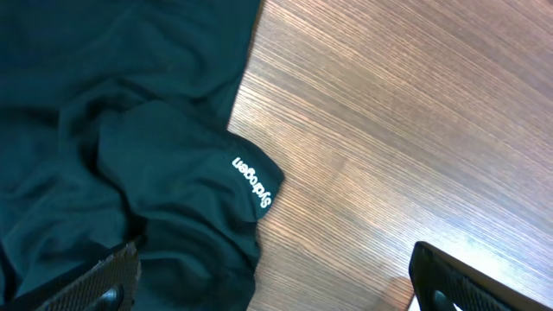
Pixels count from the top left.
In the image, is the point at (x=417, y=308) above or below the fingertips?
The point at (x=417, y=308) appears below the fingertips in the image.
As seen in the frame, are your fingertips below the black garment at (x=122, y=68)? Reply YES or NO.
YES.
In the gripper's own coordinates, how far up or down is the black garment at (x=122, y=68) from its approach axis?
The gripper should go 0.036 m up.
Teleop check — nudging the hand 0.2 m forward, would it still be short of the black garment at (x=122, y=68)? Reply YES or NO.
NO
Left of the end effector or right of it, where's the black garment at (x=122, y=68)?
Pretty sure it's left.
